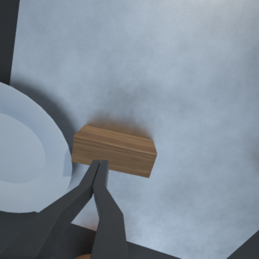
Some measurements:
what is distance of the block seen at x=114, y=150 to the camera ~12.8 centimeters
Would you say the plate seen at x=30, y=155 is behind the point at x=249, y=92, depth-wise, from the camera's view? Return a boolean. True
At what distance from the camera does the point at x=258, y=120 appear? ~14.5 centimeters
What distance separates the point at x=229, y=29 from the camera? ~11.9 centimeters
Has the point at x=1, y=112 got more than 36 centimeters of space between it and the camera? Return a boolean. False
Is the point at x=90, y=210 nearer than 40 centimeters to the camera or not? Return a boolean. True
